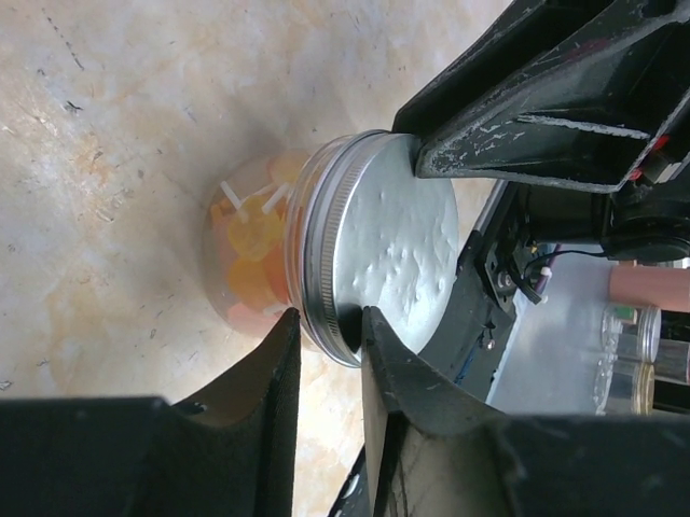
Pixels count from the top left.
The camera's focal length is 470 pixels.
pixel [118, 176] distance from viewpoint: 15.1 cm
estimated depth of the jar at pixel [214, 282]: 18.3 cm
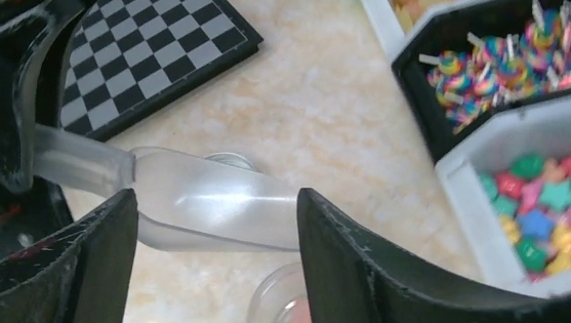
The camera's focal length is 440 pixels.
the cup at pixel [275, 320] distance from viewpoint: 36.6 cm
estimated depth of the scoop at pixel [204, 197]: 22.8 cm
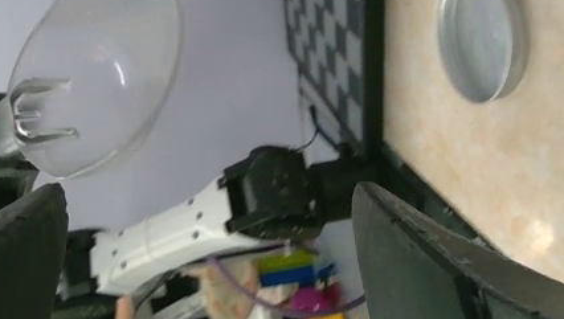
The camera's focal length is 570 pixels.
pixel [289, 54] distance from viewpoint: 84.7 cm
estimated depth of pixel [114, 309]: 65.2 cm
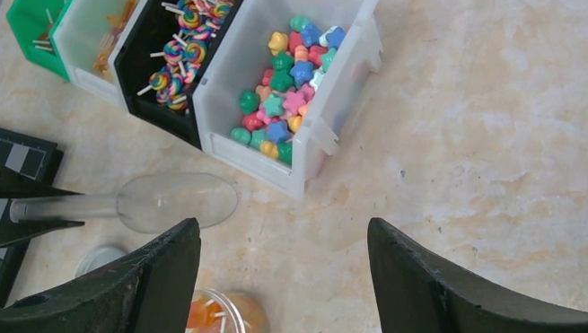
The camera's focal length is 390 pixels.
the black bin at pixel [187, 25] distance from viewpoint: 42.3 cm
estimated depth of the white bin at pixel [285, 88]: 37.7 cm
